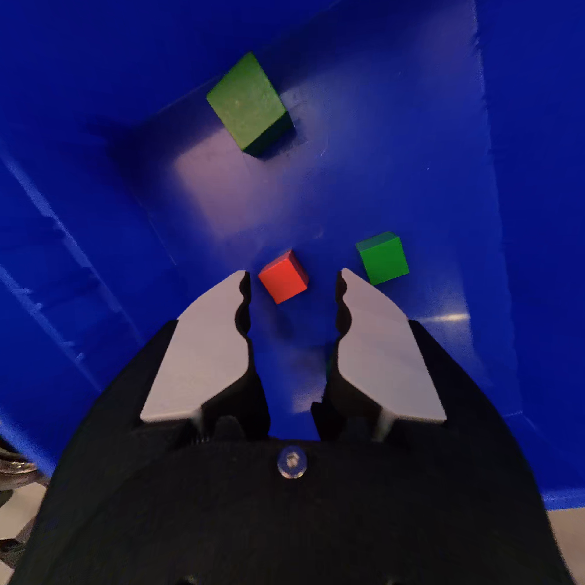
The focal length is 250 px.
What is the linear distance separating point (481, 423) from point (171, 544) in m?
0.068

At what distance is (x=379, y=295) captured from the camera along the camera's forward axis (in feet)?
0.339

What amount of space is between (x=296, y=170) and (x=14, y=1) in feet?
0.332

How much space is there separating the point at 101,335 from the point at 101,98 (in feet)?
0.331

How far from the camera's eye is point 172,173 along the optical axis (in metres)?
0.138

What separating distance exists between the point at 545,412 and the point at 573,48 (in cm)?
18.0

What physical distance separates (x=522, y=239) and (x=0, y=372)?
21.5 centimetres

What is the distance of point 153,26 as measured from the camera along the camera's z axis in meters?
0.084

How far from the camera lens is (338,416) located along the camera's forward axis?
0.623 feet

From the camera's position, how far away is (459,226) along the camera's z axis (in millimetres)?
133

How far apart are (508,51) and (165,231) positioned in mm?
179

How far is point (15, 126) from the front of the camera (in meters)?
0.099

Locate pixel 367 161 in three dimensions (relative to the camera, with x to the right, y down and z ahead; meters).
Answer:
(0.038, -0.067, 0.126)

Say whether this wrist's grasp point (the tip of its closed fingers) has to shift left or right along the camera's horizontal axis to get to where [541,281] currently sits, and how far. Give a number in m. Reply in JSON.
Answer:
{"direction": "right", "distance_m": 0.119}

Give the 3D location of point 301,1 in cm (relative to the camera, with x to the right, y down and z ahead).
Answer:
(0.4, -11.6, 9.8)

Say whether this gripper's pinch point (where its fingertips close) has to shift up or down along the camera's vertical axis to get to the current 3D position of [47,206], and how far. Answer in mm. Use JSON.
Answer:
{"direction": "up", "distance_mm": 25}

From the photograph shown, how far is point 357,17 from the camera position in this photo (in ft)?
0.347

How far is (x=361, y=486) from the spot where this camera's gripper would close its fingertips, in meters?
0.109

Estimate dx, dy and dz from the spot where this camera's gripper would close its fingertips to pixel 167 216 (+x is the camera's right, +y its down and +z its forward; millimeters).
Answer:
(-76, -35, 5)

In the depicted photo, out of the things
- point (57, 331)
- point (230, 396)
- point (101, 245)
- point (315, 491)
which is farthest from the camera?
point (101, 245)

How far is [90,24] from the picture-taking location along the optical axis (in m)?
0.076

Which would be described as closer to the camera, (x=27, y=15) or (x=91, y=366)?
(x=27, y=15)

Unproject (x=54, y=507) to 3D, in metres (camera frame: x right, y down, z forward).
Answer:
(-0.045, 0.040, 0.046)

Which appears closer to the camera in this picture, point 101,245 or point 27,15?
point 27,15

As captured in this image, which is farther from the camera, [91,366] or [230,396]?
[91,366]

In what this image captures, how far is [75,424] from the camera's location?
0.092 m

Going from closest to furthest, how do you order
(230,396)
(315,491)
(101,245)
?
(315,491)
(230,396)
(101,245)
